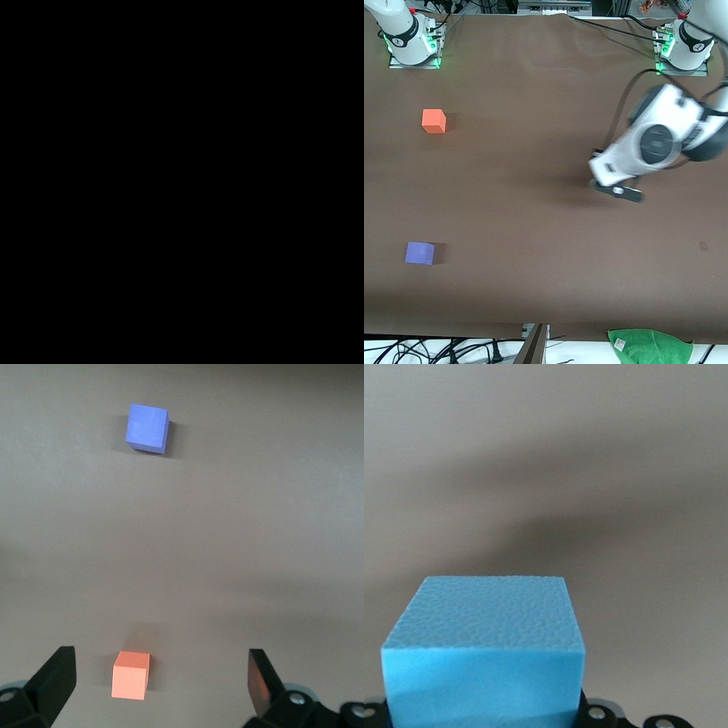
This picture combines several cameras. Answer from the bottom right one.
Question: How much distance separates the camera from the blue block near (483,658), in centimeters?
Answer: About 11.1 cm.

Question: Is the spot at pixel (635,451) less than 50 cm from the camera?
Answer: Yes

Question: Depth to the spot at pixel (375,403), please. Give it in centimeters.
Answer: Roughly 25.5 cm.

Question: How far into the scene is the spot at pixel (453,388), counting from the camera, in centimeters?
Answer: It's 26.2 cm away.

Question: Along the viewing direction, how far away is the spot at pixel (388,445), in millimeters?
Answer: 267 mm, roughly.

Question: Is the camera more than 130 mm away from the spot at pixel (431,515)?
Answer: Yes

